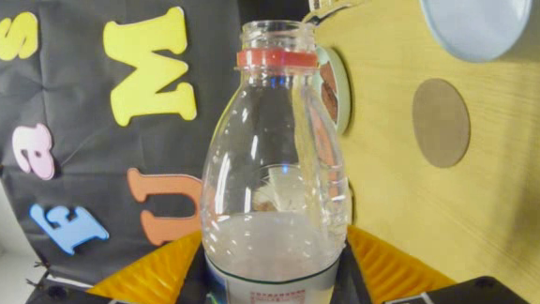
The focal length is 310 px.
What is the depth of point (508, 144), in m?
0.18
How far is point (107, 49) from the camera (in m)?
0.81
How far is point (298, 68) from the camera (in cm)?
10.5
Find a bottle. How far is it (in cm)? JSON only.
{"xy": [273, 191], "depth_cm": 9.9}
